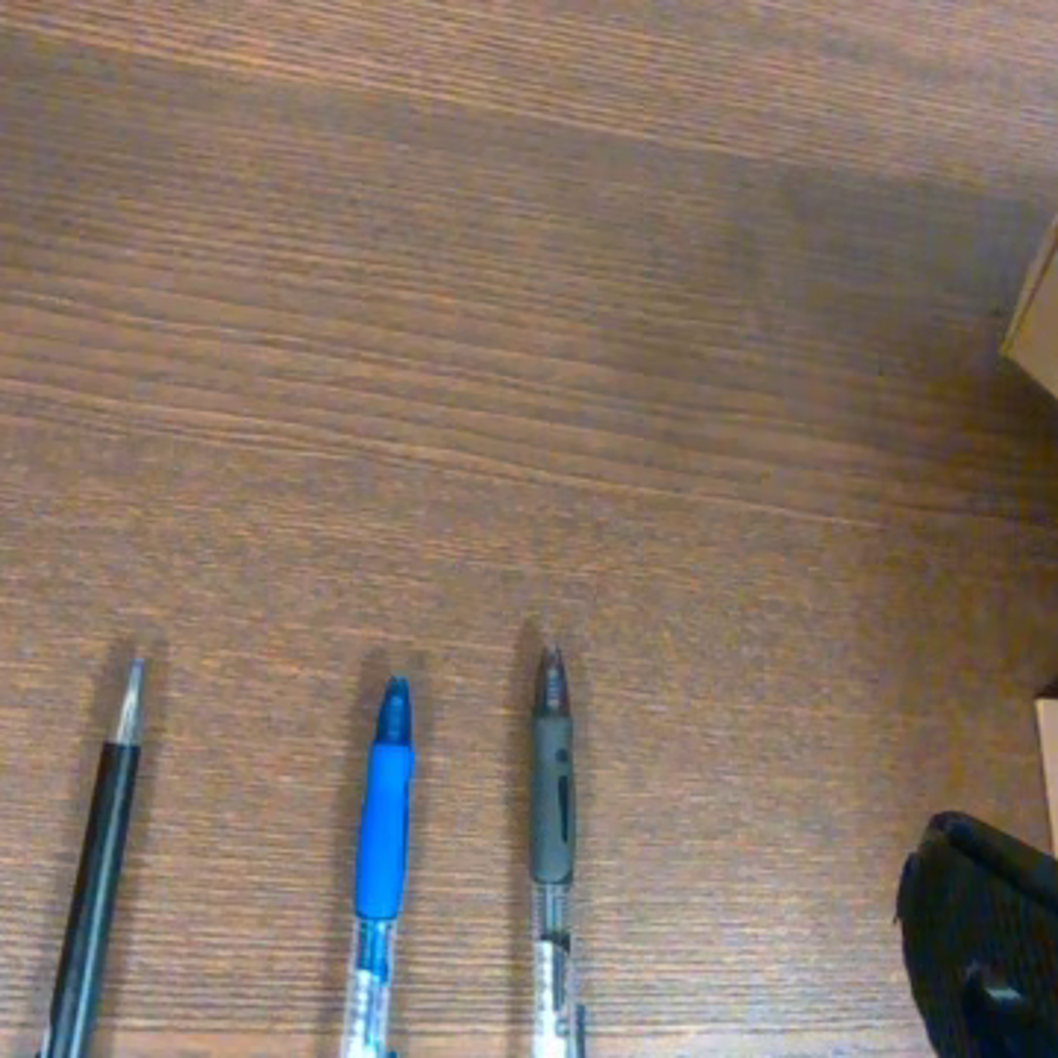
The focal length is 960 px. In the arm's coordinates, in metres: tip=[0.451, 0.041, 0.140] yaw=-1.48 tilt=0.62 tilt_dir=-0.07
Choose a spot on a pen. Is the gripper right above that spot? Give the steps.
Pen: pixel (392, 759)
Where the gripper would land: (388, 758)
Offset right in the picture ≈ 0.001 m
Offset up in the picture ≈ -0.001 m
Picture right, in the arm's axes = (cos(yaw), sin(yaw)) = (cos(-1.48), sin(-1.48)) = (0.091, -0.996)
Picture up, in the arm's axes = (-sin(yaw), cos(yaw)) = (0.996, 0.091)
Move = offset right × picture right + offset up × picture up = 0.001 × (0.091, -0.996) + (-0.001) × (0.996, 0.091) = (-0.001, -0.001) m
New position = tip + move = (0.451, 0.041) + (-0.001, -0.001) = (0.450, 0.040) m
Distance to move = √((-0.001)² + (-0.001)²) = 0.001 m
Lined up (within 0.02 m)? 0.001 < 0.02, so yes
